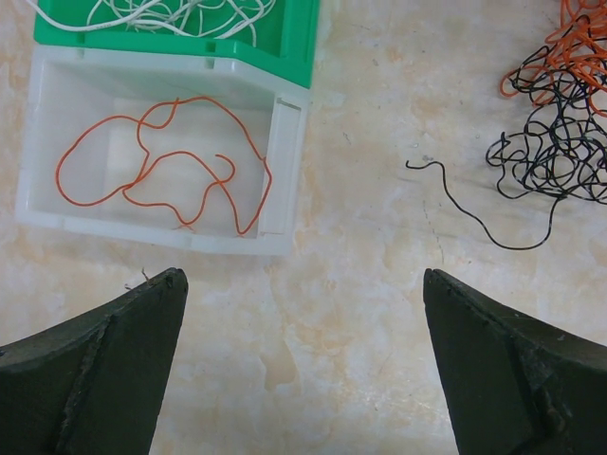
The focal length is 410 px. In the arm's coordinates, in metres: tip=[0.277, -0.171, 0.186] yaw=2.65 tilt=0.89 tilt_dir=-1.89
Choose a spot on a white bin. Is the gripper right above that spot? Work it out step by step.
White bin: pixel (91, 84)
Spot straight below the gripper: (350, 253)
Gap right in the picture ≈ -0.186 m
Gap up in the picture ≈ 0.125 m
Picture right, in the arm's axes = (cos(yaw), sin(yaw)) = (cos(2.65), sin(2.65)) = (-0.882, 0.472)
Picture up, in the arm's axes = (-sin(yaw), cos(yaw)) = (-0.472, -0.882)
Move = gap right × picture right + gap up × picture up = -0.186 × (-0.882, 0.472) + 0.125 × (-0.472, -0.882) = (0.105, -0.198) m
New position = tip + move = (0.277, -0.171) + (0.105, -0.198) = (0.382, -0.369) m
Length of the move = √(0.105² + (-0.198)²) = 0.224 m
Lined up (within 0.02 m)? 0.224 ≥ 0.02, so no
